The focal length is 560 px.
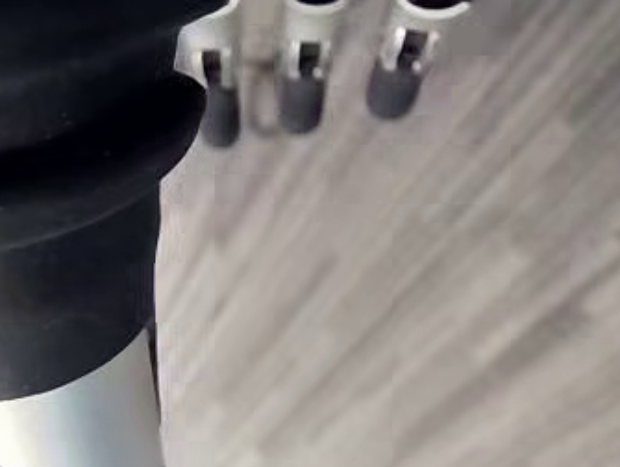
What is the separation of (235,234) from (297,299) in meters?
0.149

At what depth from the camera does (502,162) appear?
0.619 metres

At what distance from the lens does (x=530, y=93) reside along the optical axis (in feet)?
1.904

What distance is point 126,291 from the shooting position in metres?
0.060

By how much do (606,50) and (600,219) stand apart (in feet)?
0.532

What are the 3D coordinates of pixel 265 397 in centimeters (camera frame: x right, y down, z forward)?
(-8.0, 28.3, 97.9)

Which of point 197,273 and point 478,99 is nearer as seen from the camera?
point 478,99

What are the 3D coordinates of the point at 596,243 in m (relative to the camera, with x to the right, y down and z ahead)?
(0.285, 0.009, 0.587)

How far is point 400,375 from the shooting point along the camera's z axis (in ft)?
2.591

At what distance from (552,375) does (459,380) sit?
0.115m

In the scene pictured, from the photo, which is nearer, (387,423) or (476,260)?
(476,260)

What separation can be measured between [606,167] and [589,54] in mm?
109

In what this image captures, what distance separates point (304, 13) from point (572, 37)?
1.645 feet

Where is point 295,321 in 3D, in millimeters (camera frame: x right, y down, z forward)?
(-26, 137, 884)

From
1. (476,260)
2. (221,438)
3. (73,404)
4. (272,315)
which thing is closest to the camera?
(73,404)

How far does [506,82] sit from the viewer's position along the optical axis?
59.1 cm

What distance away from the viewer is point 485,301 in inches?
26.77

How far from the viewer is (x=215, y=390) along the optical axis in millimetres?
1063

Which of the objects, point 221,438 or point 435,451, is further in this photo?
point 221,438

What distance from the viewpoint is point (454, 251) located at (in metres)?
0.685

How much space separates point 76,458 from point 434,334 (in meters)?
0.707

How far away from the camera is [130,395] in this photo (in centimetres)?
6.7

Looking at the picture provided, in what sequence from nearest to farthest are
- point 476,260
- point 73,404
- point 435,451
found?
point 73,404 < point 476,260 < point 435,451
